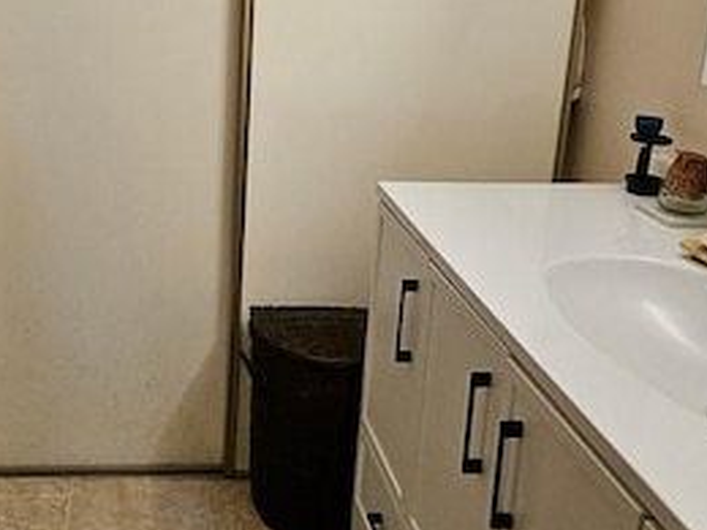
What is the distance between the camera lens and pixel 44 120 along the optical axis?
1.80 meters

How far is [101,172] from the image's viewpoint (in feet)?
6.18

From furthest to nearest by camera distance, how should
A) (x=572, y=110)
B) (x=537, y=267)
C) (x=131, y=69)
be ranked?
(x=572, y=110) > (x=131, y=69) > (x=537, y=267)

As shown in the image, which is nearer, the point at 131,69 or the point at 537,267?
the point at 537,267

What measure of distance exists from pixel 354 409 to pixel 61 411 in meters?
0.77

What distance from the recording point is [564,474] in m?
1.13

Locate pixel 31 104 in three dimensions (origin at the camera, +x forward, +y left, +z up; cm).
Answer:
(178, 75, 37)

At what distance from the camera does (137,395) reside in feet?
7.08

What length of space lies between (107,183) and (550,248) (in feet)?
3.28

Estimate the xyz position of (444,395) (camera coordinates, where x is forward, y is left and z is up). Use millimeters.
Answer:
(1478, -132, -203)

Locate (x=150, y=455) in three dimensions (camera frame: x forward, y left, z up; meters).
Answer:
(2.25, 0.55, -0.51)

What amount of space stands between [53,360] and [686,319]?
141 cm

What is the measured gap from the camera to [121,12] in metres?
1.75

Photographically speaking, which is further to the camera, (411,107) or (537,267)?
(411,107)

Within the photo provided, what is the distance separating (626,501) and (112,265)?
1329 millimetres

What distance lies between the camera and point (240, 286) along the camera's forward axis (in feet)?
6.84

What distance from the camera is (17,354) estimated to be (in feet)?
6.65

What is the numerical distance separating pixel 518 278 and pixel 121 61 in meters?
1.00

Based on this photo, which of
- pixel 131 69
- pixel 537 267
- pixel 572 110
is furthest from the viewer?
pixel 572 110

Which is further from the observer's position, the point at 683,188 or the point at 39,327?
the point at 39,327

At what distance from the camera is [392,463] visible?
1.75m

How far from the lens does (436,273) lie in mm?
1472

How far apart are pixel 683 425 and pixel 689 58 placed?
0.95m
